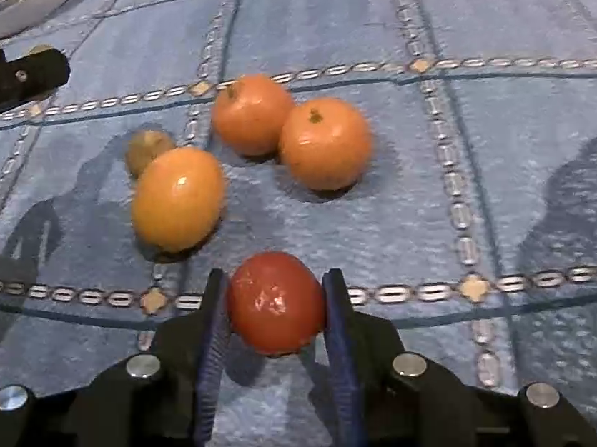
> The small orange fruit at pixel <179, 193>: how wide?
Probably around 4 centimetres.
> Let me know the depth of the small orange fruit at pixel <179, 193>.
Estimated at 17 centimetres.
